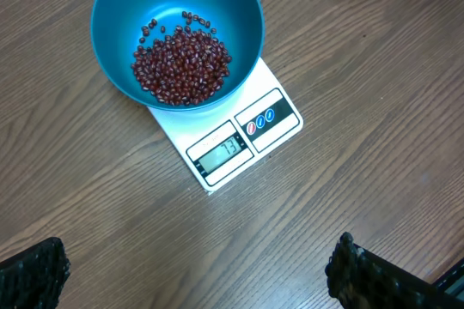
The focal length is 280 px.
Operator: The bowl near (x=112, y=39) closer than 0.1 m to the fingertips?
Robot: No
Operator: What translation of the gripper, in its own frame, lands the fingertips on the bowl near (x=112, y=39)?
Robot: 0.098 m to the left, 0.053 m up, 0.253 m forward
